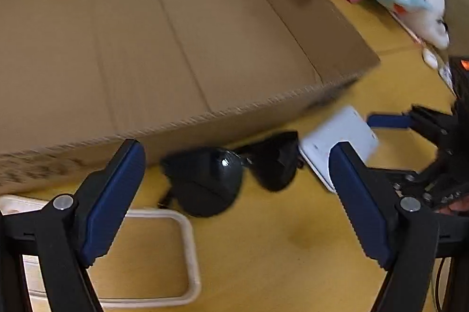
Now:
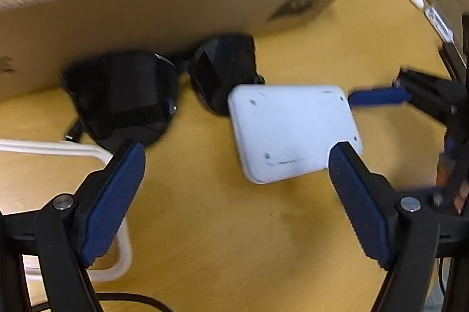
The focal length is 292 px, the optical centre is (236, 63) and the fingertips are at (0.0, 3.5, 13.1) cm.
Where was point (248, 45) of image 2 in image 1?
[292, 138]
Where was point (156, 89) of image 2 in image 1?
[229, 176]
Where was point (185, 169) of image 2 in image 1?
[244, 227]
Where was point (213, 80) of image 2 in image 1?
[267, 164]
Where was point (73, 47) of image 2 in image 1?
[170, 149]
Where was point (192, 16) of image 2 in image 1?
[248, 122]
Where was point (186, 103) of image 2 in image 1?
[246, 180]
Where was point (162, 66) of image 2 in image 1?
[232, 159]
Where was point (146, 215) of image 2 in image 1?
[213, 258]
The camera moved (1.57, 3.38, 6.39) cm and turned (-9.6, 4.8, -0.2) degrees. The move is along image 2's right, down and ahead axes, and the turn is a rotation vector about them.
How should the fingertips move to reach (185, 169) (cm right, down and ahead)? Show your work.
Same point in image 1: (244, 227)
Lens distortion: too large to triangulate
Depth by eye ~ 17.5 cm
Right of the camera ~ -3.2 cm
Down from the camera ~ 6.8 cm
From the fingertips = (right, down, depth) - fingertips = (-3.2, 6.8, 17.5) - (0.0, 3.5, 13.1) = (-3.2, 3.3, 4.4) cm
Between the fingers? no
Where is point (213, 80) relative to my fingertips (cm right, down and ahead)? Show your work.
Same point in image 1: (267, 164)
Lens distortion: too large to triangulate
Depth by eye ~ 19.6 cm
Right of the camera = (x - centre x) * depth / focal length = (213 - 236) * 19.6 / 292 = -1.5 cm
Down from the camera = (y - centre y) * depth / focal length = (80 - 63) * 19.6 / 292 = 1.1 cm
From the fingertips = (right, down, depth) - fingertips = (-1.5, 1.1, 19.6) - (0.0, 3.5, 13.1) = (-1.5, -2.4, 6.5) cm
Between the fingers? no
